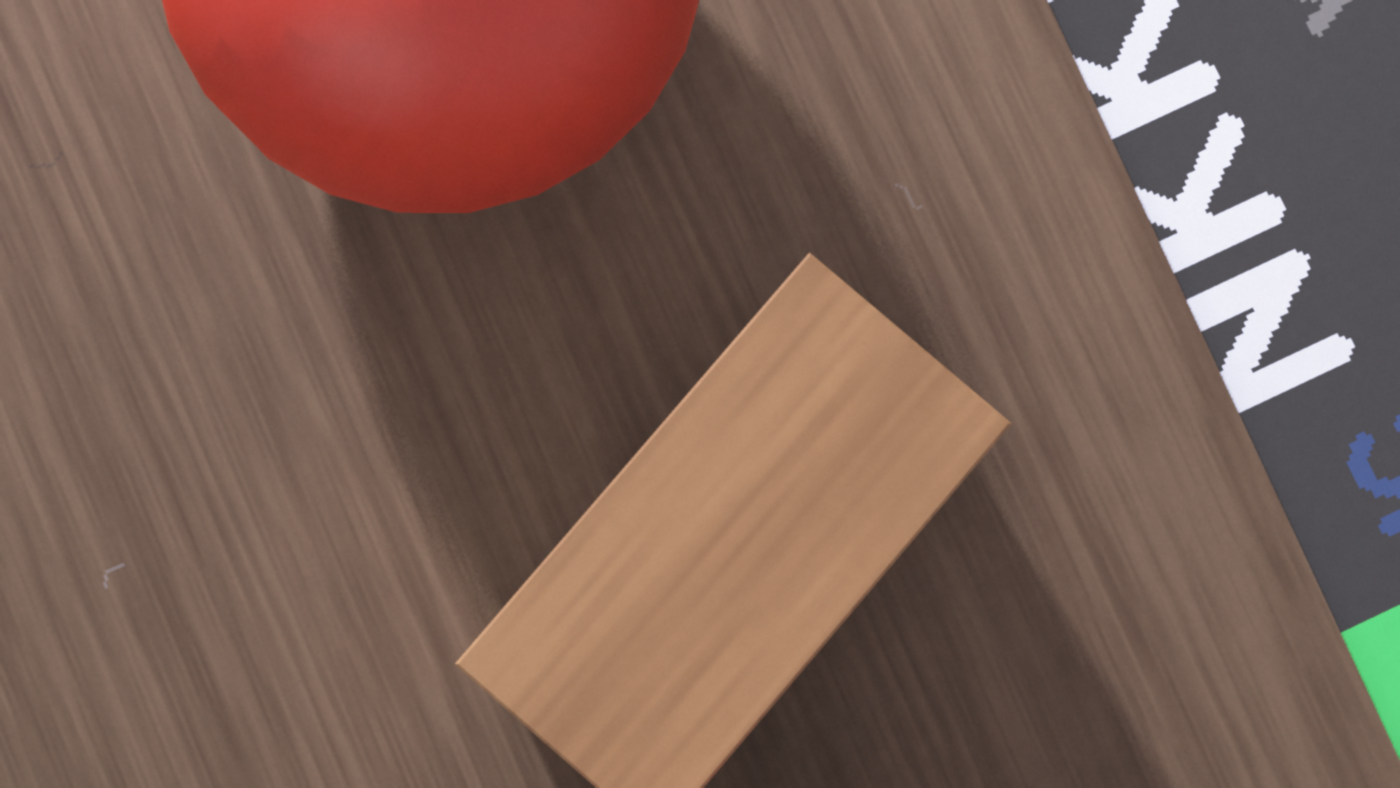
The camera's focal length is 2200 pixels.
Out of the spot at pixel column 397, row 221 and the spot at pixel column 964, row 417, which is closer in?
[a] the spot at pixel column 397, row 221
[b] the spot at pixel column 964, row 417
[b] the spot at pixel column 964, row 417

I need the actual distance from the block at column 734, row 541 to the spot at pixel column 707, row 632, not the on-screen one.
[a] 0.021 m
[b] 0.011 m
[b] 0.011 m

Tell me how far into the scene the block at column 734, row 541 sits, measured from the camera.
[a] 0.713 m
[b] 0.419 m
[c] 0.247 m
[c] 0.247 m

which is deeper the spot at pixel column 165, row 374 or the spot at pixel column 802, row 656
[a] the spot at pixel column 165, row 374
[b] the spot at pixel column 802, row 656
[a] the spot at pixel column 165, row 374

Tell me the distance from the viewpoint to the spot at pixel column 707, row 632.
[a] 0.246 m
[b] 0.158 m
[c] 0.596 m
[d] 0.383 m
[a] 0.246 m

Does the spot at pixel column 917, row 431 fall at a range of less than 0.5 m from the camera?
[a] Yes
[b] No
[a] Yes

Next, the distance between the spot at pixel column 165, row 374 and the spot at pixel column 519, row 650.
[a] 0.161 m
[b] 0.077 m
[b] 0.077 m

